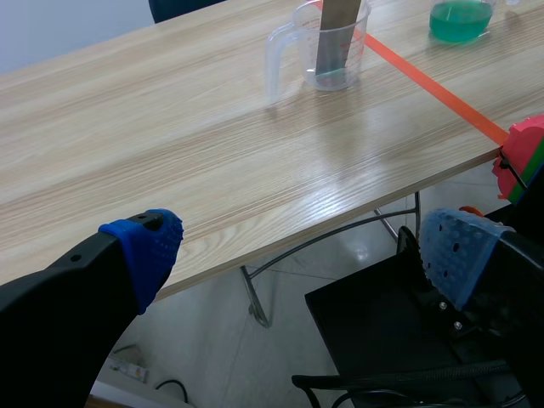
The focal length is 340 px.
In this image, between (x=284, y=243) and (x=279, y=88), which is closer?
(x=284, y=243)

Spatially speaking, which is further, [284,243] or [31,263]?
[31,263]

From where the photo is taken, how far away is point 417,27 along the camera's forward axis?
0.50 meters

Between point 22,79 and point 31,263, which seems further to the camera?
point 22,79

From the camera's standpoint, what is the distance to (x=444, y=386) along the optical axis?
39.7cm

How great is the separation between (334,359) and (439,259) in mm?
411

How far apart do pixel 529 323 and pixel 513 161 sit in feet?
1.03

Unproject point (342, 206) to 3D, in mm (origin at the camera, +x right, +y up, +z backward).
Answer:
(65, 5, -323)

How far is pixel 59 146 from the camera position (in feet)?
1.51

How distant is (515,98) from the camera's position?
0.38 m

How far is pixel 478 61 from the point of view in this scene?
42.7 centimetres

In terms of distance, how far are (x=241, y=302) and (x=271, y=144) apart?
77.7cm

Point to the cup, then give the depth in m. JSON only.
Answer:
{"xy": [327, 47], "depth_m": 0.378}

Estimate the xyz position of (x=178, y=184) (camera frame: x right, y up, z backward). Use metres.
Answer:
(-0.109, 0.030, -0.377)

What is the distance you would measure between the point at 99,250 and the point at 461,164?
1.132ft

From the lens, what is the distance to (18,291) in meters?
0.06

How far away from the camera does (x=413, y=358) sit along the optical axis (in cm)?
43.4

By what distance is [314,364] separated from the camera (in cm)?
92.3
